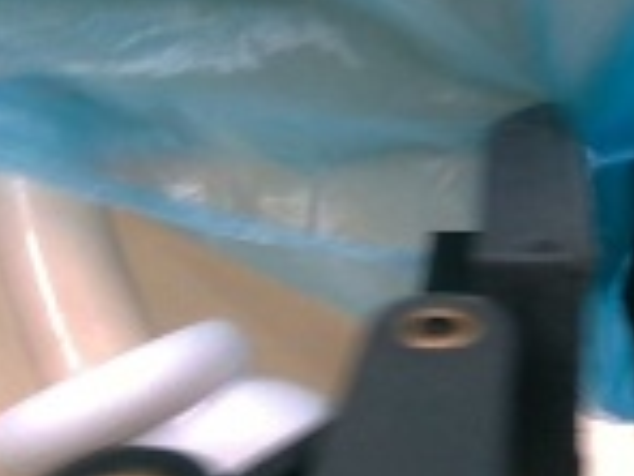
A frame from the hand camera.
* **nearer to lens (point x=481, y=430 / point x=477, y=40):** point x=481, y=430
* **measured depth of point x=104, y=23 (centimeters):** 13.2
* **estimated 3D distance, point x=490, y=207 to point x=477, y=40 (centimeters):** 4.1
* **estimated 3D distance, point x=529, y=396 to point x=104, y=23 (centimeters):** 8.1
* **point x=571, y=315 depth value (centimeters):** 8.2
